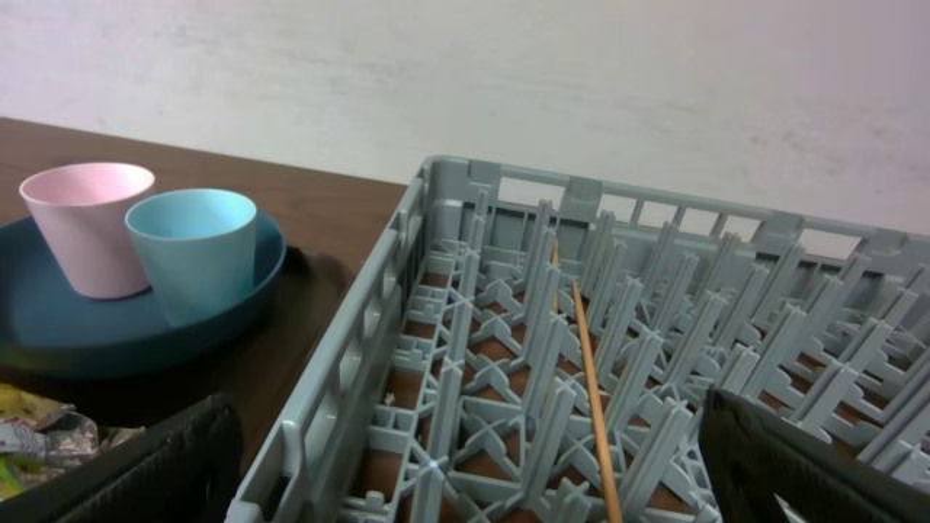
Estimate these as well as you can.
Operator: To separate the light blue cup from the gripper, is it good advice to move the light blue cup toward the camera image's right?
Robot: no
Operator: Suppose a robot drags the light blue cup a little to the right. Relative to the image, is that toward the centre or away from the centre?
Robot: toward the centre
